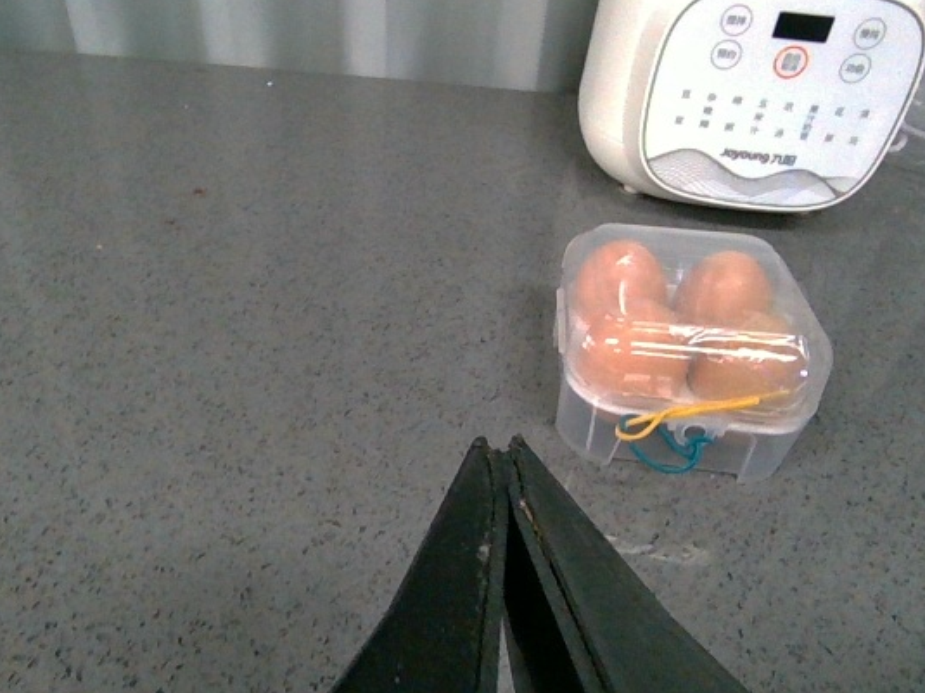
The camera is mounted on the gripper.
Input: Estimate the box's real width, not how big it looks in the image. Reply in plain English.
Output: Just about 10.2 centimeters.
